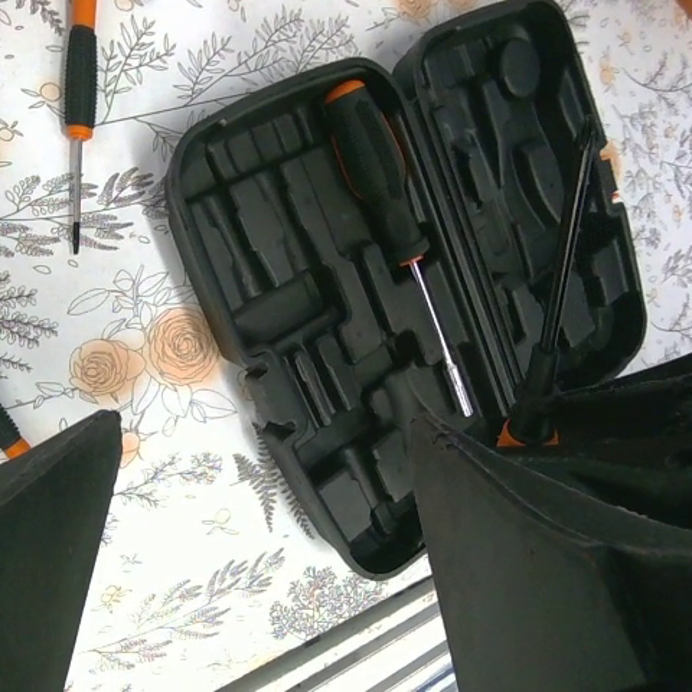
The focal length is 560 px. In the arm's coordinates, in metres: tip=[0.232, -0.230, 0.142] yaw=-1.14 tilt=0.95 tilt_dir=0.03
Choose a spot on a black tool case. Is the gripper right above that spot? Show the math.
Black tool case: pixel (485, 104)
Where the gripper would land: (132, 385)
Error right in the image: about 0.204 m
Error up in the image: about 0.165 m
Image right, in the arm's axes = (cos(yaw), sin(yaw)) = (cos(-1.14), sin(-1.14)) = (0.418, -0.909)
Image up, in the arm's axes = (-sin(yaw), cos(yaw)) = (0.909, 0.418)
Move = error right * image right + error up * image up = 0.204 * (0.418, -0.909) + 0.165 * (0.909, 0.418) = (0.235, -0.116) m
New position = tip + move = (0.232, -0.230) + (0.235, -0.116) = (0.467, -0.346) m
Distance to move = sqrt(0.235^2 + (-0.116)^2) = 0.262 m
Lined up (within 0.02 m)? 0.262 >= 0.02, so no
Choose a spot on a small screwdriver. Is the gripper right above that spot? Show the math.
Small screwdriver: pixel (81, 42)
Where the gripper would land: (132, 385)
Error right in the image: about -0.026 m
Error up in the image: about 0.149 m
Image right, in the arm's axes = (cos(yaw), sin(yaw)) = (cos(-1.14), sin(-1.14)) = (0.418, -0.909)
Image up, in the arm's axes = (-sin(yaw), cos(yaw)) = (0.909, 0.418)
Move = error right * image right + error up * image up = -0.026 * (0.418, -0.909) + 0.149 * (0.909, 0.418) = (0.125, 0.086) m
New position = tip + move = (0.232, -0.230) + (0.125, 0.086) = (0.357, -0.144) m
Distance to move = sqrt(0.125^2 + 0.086^2) = 0.152 m
Lined up (within 0.02 m)? 0.152 >= 0.02, so no
